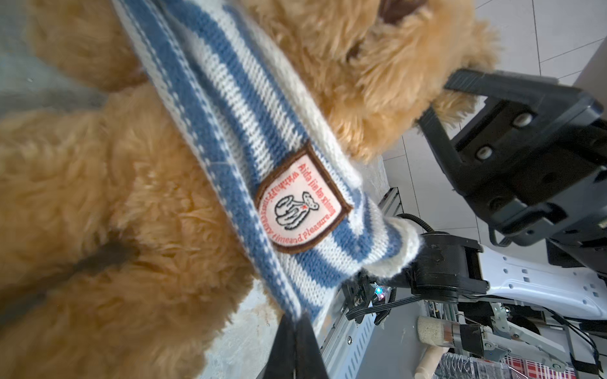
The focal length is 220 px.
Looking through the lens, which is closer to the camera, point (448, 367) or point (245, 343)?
point (245, 343)

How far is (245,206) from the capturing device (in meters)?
0.071

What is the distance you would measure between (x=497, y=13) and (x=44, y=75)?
2.229ft

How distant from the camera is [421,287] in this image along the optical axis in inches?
12.29

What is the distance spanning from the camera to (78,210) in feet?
0.213

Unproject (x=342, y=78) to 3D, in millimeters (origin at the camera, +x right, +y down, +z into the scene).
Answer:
(15, -41, 88)

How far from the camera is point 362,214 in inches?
3.43

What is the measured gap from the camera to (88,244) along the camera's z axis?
68 mm

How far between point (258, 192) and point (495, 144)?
136 mm

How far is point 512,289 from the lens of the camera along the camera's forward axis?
29.3 centimetres

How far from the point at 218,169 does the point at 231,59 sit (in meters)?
0.035

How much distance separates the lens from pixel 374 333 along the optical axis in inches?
14.73

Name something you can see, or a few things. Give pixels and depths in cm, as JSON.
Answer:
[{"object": "badge", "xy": [301, 204], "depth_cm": 8.0}]

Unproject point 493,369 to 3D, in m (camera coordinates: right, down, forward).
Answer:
(0.496, 0.437, 0.561)

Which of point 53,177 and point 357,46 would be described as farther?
point 357,46

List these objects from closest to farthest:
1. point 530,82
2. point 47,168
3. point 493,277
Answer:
point 47,168 < point 530,82 < point 493,277

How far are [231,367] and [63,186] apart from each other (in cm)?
16.8

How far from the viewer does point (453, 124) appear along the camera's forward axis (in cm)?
14.1
